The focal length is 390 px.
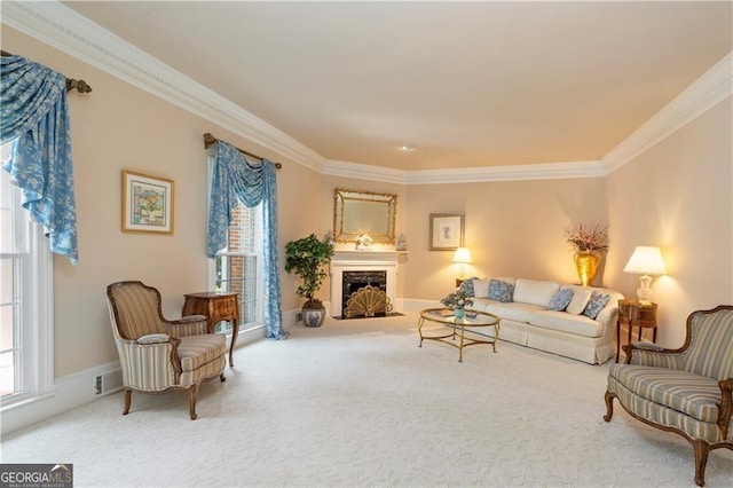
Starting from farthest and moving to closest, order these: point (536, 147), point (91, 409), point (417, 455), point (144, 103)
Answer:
point (536, 147) > point (144, 103) > point (91, 409) > point (417, 455)

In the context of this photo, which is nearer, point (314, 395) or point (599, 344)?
point (314, 395)

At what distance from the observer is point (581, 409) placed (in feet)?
10.8

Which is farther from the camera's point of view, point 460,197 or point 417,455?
point 460,197

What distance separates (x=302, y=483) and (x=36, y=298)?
2.34m

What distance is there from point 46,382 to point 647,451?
4.28 meters

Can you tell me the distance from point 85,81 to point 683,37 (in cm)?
458

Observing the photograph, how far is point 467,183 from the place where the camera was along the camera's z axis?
7.77 metres

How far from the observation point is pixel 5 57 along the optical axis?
8.16 feet

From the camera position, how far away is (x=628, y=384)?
2818mm

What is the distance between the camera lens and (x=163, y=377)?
9.68 feet

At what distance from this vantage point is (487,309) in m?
6.07

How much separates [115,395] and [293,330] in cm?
290

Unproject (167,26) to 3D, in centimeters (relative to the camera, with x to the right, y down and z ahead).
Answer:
(-151, -165, 295)

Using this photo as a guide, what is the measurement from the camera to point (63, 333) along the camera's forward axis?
9.84ft

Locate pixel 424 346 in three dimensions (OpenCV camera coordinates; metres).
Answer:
(0.78, 1.38, 5.24)

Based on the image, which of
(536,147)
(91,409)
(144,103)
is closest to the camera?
(91,409)

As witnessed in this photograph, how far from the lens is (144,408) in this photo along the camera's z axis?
3102mm

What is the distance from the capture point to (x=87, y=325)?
10.4ft

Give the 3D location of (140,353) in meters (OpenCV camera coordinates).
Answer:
(-1.71, 0.83, 2.93)

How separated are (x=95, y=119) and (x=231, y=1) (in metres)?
1.55

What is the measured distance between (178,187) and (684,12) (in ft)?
14.5

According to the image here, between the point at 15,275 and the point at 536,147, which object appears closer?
the point at 15,275
